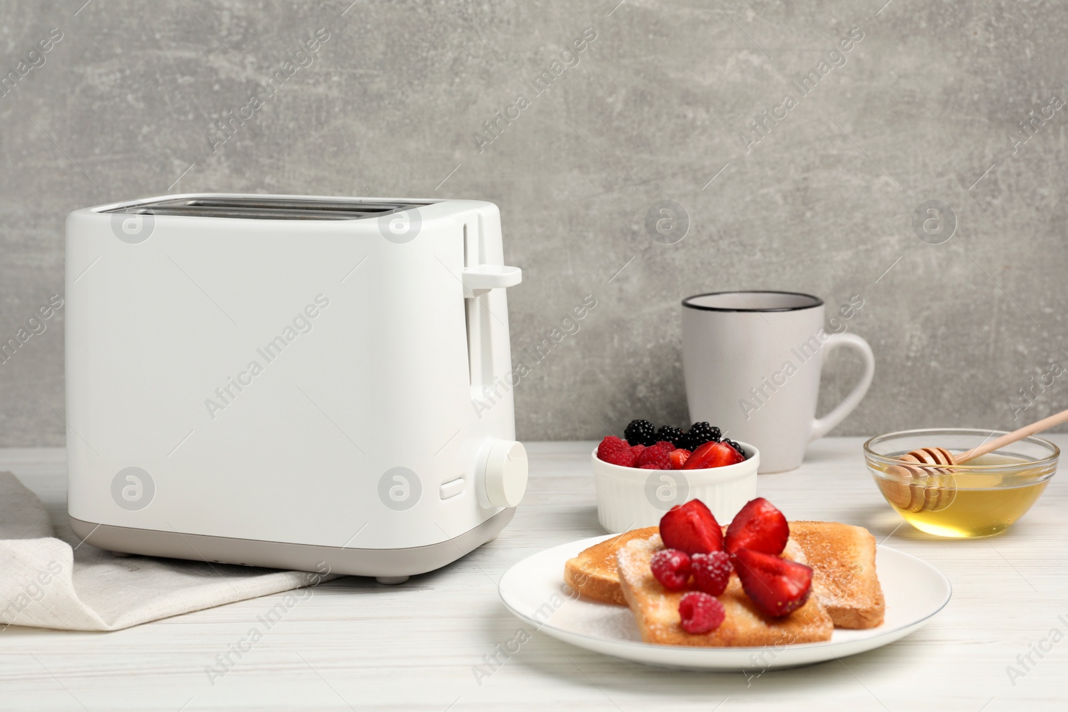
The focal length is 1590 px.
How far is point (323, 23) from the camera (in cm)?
106.0
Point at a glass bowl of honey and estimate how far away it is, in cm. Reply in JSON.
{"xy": [964, 484], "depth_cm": 86.4}
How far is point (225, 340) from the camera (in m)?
0.794
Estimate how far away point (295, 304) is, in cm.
78.2
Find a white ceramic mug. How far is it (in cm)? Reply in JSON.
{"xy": [766, 368], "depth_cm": 99.2}
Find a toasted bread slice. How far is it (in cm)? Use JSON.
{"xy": [734, 604], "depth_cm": 71.1}
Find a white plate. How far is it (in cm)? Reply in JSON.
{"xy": [625, 640], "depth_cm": 71.6}
